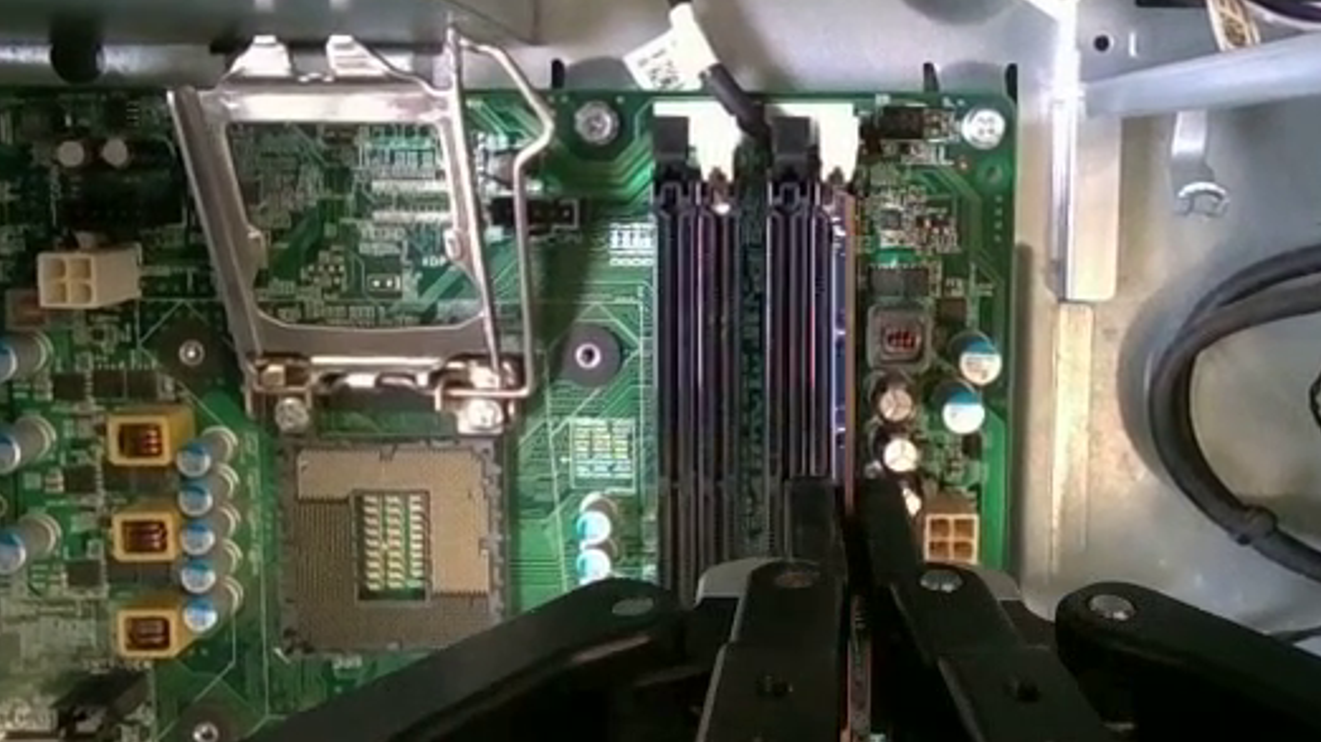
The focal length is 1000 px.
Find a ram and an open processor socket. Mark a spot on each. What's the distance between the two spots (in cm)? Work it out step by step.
Ram: pixel (836, 378), depth ≈ 17.7 cm
Open processor socket: pixel (385, 540), depth ≈ 19.0 cm
Offset in the image plane ≈ 9.1 cm
Depth offset = 19.0 − 17.7 = 1.3 cm
Distance = √(offset in the image plane² + depth offset²) = √(9.1² + 1.3²) = 9.2 cm
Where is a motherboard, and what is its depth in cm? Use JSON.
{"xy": [598, 378], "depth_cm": 18.9}
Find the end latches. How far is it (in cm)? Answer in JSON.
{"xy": [803, 143], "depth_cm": 16.7}
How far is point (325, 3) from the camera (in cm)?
13.4
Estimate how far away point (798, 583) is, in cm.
12.1
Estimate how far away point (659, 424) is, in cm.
18.5
